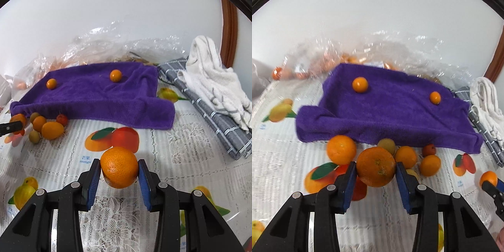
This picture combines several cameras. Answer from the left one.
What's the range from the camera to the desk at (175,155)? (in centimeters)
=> about 15.8 centimeters
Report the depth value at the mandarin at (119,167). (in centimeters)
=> about 9.9 centimeters
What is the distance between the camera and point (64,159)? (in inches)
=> about 6.2 inches
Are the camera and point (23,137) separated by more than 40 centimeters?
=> no
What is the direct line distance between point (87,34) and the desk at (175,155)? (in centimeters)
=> about 45.9 centimeters
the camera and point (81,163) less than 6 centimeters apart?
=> no
